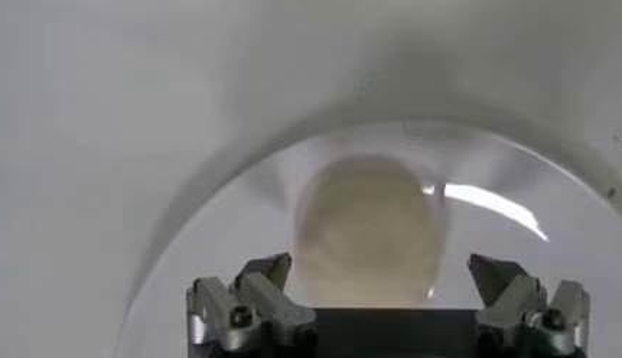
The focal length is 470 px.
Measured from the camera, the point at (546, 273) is 10.3 in away.
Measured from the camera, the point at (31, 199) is 11.3 in away.
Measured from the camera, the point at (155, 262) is 11.2 in away.
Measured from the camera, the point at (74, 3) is 11.1 in away.
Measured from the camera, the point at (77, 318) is 11.3 in away.
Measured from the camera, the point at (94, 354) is 11.3 in away.
